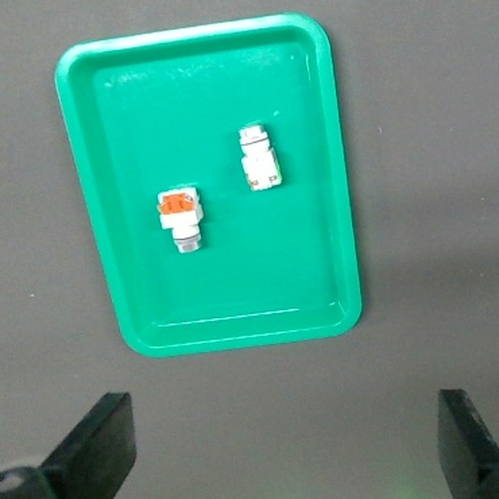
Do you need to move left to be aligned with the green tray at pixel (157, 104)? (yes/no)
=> Yes
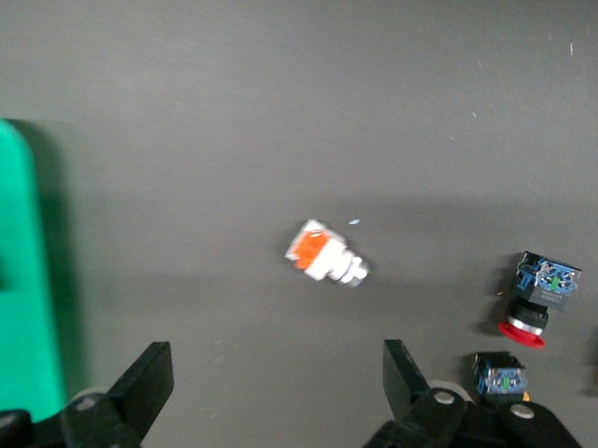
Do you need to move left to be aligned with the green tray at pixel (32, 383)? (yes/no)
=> Yes
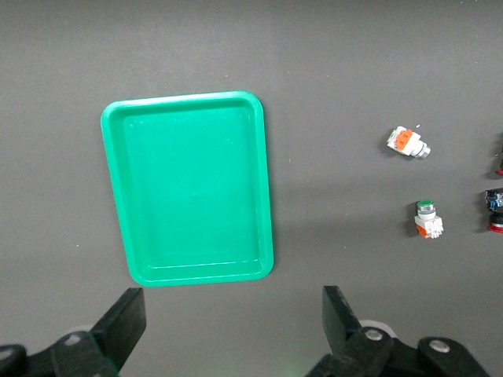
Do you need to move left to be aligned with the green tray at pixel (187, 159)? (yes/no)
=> Yes
